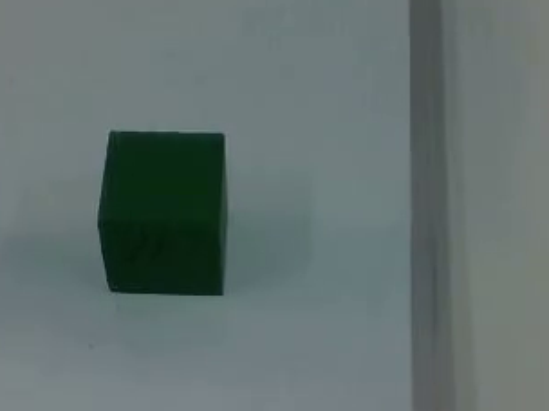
how far away is the green cube from the camera in this shot
(Unit: centimeters)
42.8 cm.
Any idea how wide the green cube is (centimeters)?
5.0 cm.
